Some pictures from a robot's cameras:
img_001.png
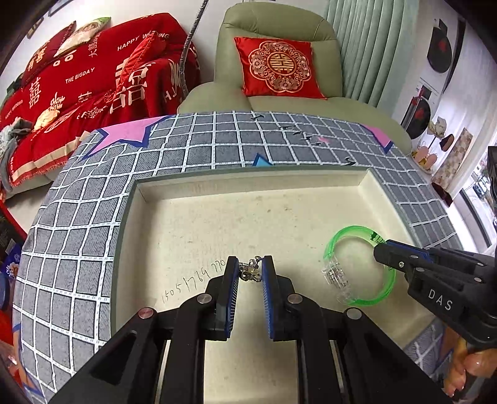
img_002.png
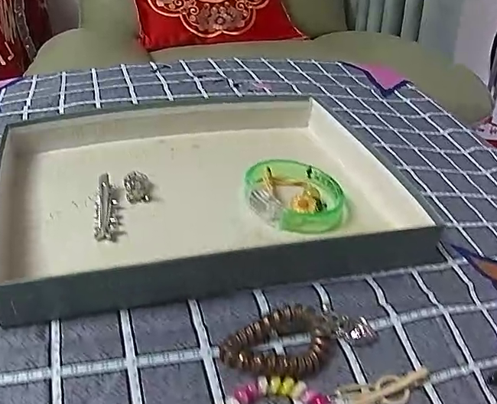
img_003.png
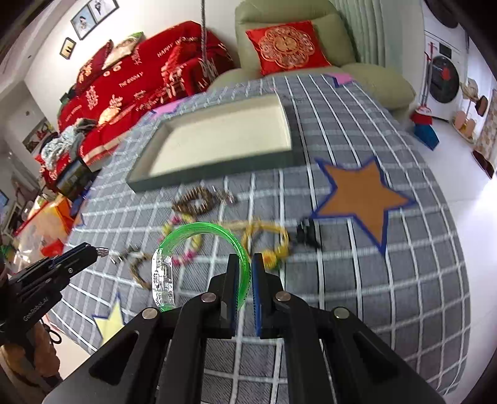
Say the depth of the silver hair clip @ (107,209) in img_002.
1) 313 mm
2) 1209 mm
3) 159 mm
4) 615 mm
1
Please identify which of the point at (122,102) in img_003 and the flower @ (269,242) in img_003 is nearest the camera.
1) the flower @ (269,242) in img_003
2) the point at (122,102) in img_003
1
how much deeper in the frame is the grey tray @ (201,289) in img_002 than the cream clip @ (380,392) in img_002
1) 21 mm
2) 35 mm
2
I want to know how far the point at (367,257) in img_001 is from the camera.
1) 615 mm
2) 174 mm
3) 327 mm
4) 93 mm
2
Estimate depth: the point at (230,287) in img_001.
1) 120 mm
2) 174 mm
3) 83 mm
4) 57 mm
3
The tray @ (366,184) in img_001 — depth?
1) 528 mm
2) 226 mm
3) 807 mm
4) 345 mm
2
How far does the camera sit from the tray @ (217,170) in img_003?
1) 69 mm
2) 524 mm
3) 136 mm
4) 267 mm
4
